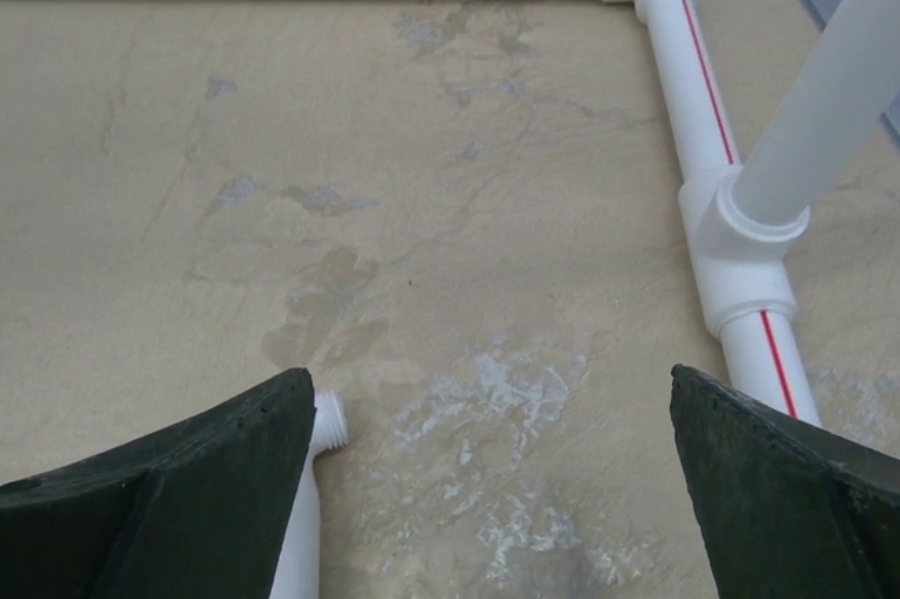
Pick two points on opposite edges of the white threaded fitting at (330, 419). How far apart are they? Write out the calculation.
Actual span: about 2.0 cm
Endpoints: (327, 450), (334, 393)
Span in pixels = sqrt((334 - 327)^2 + (450 - 393)^2) = 57 px
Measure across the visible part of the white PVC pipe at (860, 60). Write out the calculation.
Actual span: about 2.5 cm
Endpoints: (823, 31), (899, 90)
Span in pixels = sqrt((899 - 823)^2 + (90 - 31)^2) = 96 px
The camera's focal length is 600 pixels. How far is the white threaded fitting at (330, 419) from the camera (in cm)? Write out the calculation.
Depth = focal length * actual span / span in pixels = 600 * 2.0 / 57 = 21.1 cm
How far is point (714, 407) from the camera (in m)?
0.117
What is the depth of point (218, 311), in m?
0.237
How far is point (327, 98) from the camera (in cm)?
29.9
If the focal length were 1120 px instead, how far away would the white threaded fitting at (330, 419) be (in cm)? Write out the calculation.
Depth = focal length * actual span / span in pixels = 1120 * 2.0 / 57 = 39.3 cm
